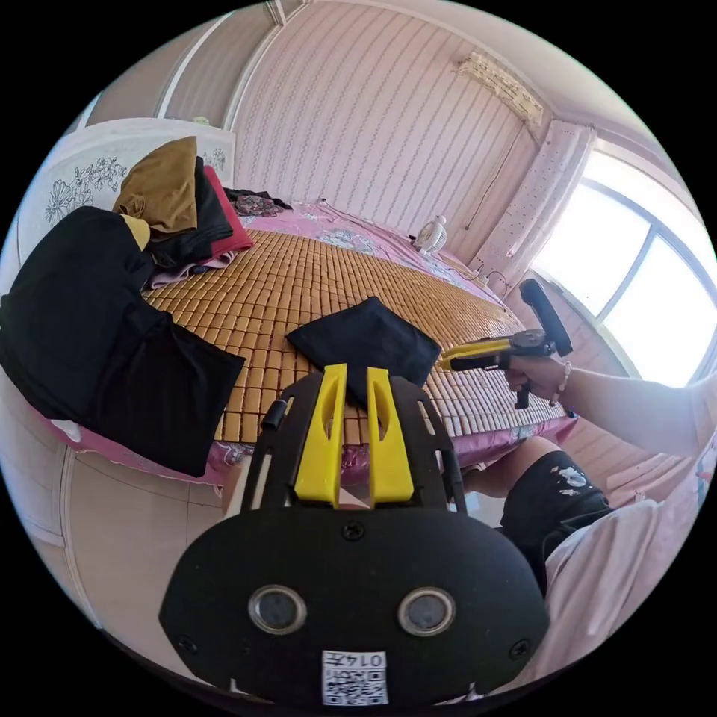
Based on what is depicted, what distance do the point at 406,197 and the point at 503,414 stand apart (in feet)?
6.244

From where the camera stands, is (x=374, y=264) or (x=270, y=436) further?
(x=374, y=264)

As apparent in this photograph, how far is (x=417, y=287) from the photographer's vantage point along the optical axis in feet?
2.578

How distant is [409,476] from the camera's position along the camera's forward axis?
0.212ft

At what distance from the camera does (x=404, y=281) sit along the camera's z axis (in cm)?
77.4

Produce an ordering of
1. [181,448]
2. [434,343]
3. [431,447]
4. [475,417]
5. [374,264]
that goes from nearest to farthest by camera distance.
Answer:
[431,447]
[181,448]
[475,417]
[434,343]
[374,264]

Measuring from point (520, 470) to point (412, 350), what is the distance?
0.440 metres

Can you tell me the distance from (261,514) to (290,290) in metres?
0.488

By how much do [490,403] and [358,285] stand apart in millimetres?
488

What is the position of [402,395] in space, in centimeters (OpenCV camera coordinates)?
(1.9, 1.5, 9.9)

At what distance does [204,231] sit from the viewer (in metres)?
0.314

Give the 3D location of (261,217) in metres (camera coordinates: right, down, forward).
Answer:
(-0.489, -0.714, 0.802)

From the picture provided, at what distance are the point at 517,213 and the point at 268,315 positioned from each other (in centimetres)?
244.2

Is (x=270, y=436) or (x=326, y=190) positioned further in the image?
(x=326, y=190)

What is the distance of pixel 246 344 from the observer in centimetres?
31.8

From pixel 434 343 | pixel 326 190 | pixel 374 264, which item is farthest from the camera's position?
pixel 326 190

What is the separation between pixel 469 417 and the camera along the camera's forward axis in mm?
396

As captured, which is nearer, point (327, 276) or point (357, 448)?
point (357, 448)

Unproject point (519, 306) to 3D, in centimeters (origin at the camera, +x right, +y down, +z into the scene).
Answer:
(149.0, -54.9, 160.8)

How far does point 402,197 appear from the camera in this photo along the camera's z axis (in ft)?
4.843

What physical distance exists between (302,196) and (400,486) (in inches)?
78.23

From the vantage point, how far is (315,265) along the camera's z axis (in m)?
0.595

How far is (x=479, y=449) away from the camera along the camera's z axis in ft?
1.355
